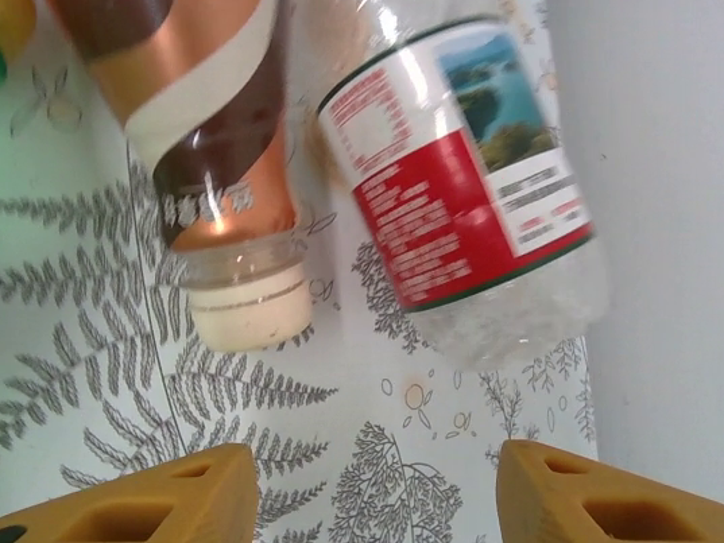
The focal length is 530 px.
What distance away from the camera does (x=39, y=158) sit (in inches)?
5.36

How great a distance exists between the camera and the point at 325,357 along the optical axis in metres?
0.179

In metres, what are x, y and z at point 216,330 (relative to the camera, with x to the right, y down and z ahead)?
(-0.037, 0.015, 0.135)

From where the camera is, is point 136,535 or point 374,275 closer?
point 136,535

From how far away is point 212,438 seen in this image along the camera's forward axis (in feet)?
0.510

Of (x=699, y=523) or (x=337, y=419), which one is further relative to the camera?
(x=337, y=419)

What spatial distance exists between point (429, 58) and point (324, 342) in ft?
0.312

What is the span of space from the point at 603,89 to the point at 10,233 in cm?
29.1

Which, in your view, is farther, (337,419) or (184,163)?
(337,419)

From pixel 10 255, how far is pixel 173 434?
0.205ft

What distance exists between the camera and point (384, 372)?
192mm

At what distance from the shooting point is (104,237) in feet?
0.470

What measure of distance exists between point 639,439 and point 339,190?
0.236m

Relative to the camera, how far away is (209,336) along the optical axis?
0.449 ft

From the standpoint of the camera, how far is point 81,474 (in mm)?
136

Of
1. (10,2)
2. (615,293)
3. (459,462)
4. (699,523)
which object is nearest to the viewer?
(699,523)

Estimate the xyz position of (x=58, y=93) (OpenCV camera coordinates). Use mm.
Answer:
(-79, -46, 139)

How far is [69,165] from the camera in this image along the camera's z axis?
0.458ft

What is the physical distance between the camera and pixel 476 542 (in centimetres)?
21.1

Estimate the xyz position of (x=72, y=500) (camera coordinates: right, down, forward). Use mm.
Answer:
(-39, 31, 71)

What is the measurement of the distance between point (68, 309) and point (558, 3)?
12.16 inches

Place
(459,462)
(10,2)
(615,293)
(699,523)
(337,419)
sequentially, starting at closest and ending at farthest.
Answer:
(699,523), (10,2), (337,419), (459,462), (615,293)

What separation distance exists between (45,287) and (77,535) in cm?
8.7
